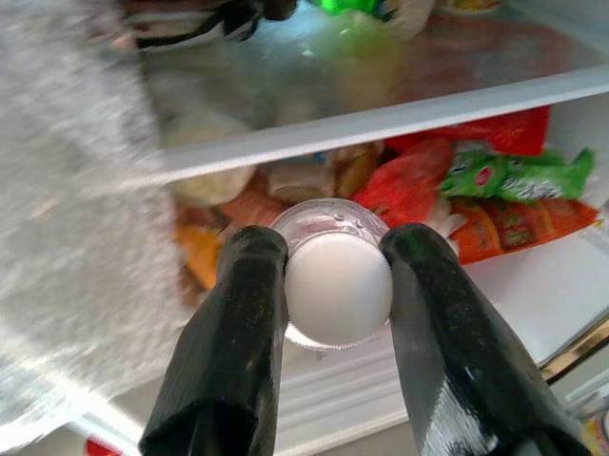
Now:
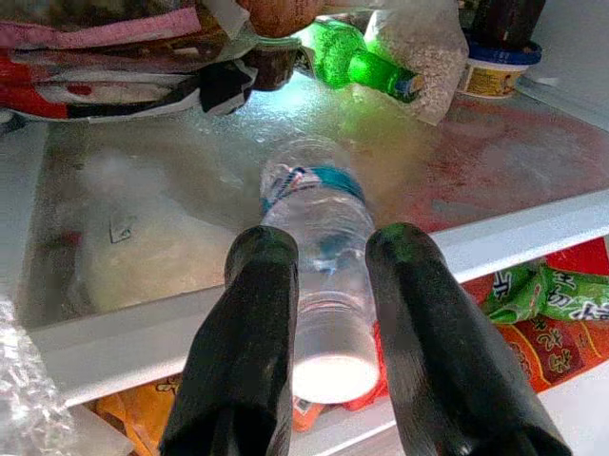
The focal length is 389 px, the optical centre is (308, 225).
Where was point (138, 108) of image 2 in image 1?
[178, 40]
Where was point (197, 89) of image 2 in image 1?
[221, 22]
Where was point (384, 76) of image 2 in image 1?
[368, 0]
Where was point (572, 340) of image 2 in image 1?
[530, 220]
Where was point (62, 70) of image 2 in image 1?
[132, 14]
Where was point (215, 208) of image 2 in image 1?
[233, 107]
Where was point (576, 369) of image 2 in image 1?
[530, 242]
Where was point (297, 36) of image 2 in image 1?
out of view
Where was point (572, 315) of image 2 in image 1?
[521, 195]
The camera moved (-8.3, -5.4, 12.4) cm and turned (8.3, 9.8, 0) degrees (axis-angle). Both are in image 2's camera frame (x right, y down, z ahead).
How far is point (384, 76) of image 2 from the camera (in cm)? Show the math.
Match in image 1: (368, 0)
Lens distortion: small
Without the rotation = (368, 0) rotated by (-8.3, -9.8, 0) degrees = (299, 72)
Parallax in x = 299 - 384 = -85 px
Pixels from centre = 299 - 308 = -9 px
Depth = (focal length × move right - pixels from centre × move ahead) / parallax = (389 × (-8.3) - (-9) × 12.4) / (-85) = (-3228.7 - (-111.6)) / (-85) = -3117.1 / (-85) = 36.7 cm
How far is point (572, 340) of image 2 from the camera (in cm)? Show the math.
Match in image 1: (530, 220)
Lens distortion: small
Without the rotation = (530, 220) rotated by (-8.3, -9.8, 0) degrees = (450, 275)
Parallax in x = 450 - 572 = -122 px
Pixels from centre = 450 - 308 = 142 px
Depth = (focal length × move right - pixels from centre × move ahead) / parallax = (389 × (-8.3) - 142 × 12.4) / (-122) = (-3228.7 - 1760.8) / (-122) = -4989.5 / (-122) = 40.9 cm
